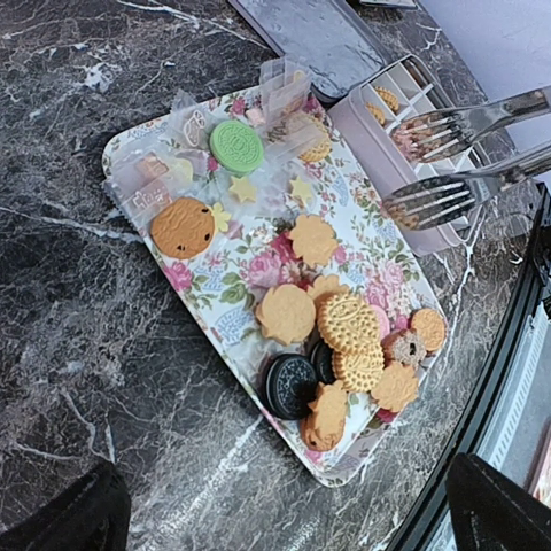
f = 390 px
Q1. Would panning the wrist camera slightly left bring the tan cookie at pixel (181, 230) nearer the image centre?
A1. Yes

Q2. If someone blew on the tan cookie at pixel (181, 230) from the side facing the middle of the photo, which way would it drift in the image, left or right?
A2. Left

